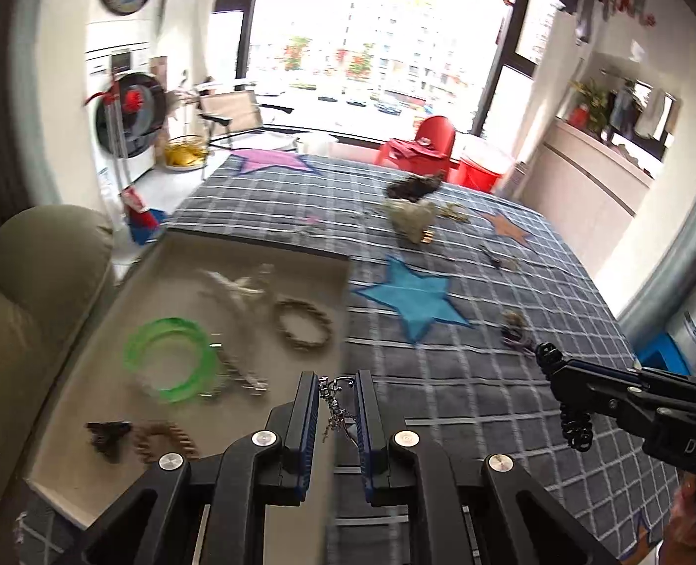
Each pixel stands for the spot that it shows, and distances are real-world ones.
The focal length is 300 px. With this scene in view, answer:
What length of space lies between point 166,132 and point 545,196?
8.659ft

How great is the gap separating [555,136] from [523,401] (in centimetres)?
222.4

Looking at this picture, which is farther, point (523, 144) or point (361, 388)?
point (523, 144)

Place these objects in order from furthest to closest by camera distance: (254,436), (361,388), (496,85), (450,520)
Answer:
(496,85)
(361,388)
(254,436)
(450,520)

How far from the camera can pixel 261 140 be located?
59.74 inches

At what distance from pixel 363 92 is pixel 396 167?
2.293 feet

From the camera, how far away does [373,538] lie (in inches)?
5.87

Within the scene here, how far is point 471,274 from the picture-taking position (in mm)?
389

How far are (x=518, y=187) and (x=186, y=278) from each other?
2.281 m

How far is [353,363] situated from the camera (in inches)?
10.05

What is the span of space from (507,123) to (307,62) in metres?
1.494

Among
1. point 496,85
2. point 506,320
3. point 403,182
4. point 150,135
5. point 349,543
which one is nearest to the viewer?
point 349,543

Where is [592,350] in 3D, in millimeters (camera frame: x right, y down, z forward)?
(356, 91, 330)

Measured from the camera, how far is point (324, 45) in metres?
1.619

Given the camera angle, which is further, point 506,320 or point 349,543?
point 506,320

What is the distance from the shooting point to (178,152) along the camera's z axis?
1.690 metres

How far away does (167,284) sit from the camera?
0.272m

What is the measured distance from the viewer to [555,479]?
0.621ft

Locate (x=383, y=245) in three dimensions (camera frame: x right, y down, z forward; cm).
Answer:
(4.6, -4.9, 39.6)

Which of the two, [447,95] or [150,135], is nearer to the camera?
[150,135]

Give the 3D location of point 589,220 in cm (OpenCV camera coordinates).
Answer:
(141.8, -39.2, 135.3)

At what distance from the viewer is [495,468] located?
0.063 m

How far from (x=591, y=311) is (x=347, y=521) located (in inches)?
19.85
